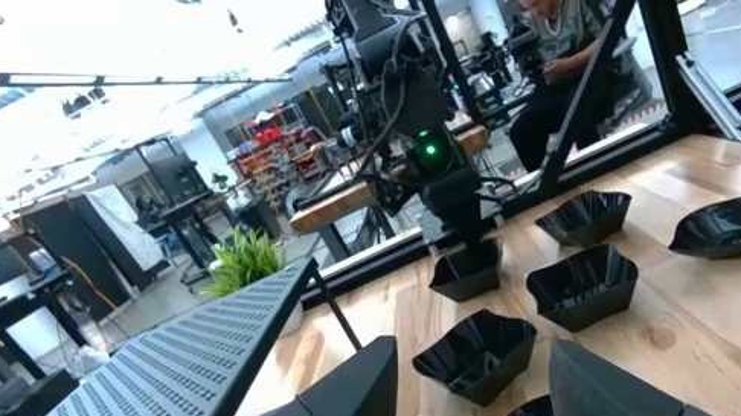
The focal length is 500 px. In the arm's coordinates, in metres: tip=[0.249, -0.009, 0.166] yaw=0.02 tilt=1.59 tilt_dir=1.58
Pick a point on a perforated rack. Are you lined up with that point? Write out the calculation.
Perforated rack: pixel (151, 409)
Spot straight below the gripper: below the image
Error right in the image ≈ -0.236 m
Error up in the image ≈ 0.182 m
Image right, in the arm's axes = (cos(yaw), sin(yaw)) = (cos(0.02), sin(0.02)) = (1.000, 0.020)
Image up, in the arm's axes = (-sin(yaw), cos(yaw)) = (-0.020, 1.000)
Move = error right * image right + error up * image up = -0.236 * (1.000, 0.020) + 0.182 * (-0.020, 1.000) = (-0.240, 0.177) m
New position = tip + move = (0.249, -0.009) + (-0.240, 0.177) = (0.009, 0.168) m
Length of the move = sqrt((-0.240)^2 + 0.177^2) = 0.298 m
Lined up (within 0.02 m)? 0.298 >= 0.02, so no
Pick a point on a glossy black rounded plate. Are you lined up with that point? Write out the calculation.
Glossy black rounded plate: pixel (731, 229)
Spot straight below the gripper: below the image
Error right in the image ≈ 0.199 m
Error up in the image ≈ 0.311 m
Image right, in the arm's axes = (cos(yaw), sin(yaw)) = (cos(0.02), sin(0.02)) = (1.000, 0.020)
Image up, in the arm's axes = (-sin(yaw), cos(yaw)) = (-0.020, 1.000)
Move = error right * image right + error up * image up = 0.199 * (1.000, 0.020) + 0.311 * (-0.020, 1.000) = (0.193, 0.315) m
New position = tip + move = (0.249, -0.009) + (0.193, 0.315) = (0.442, 0.306) m
Length of the move = sqrt(0.193^2 + 0.315^2) = 0.369 m
Lined up (within 0.02 m)? 0.369 >= 0.02, so no
